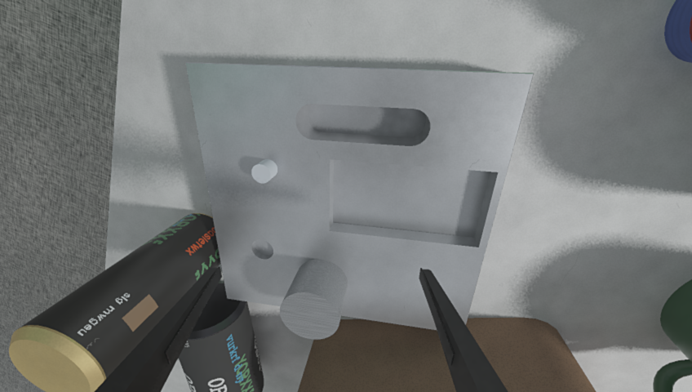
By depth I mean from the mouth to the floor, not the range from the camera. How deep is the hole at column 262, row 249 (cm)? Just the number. 0.5
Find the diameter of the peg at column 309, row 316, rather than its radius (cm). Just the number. 4.1
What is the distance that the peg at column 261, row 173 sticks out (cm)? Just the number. 1.2
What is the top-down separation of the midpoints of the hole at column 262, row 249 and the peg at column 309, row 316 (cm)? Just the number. 5.2
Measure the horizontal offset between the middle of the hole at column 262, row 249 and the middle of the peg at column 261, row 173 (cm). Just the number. 6.7
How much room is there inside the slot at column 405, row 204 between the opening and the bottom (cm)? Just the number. 1.3
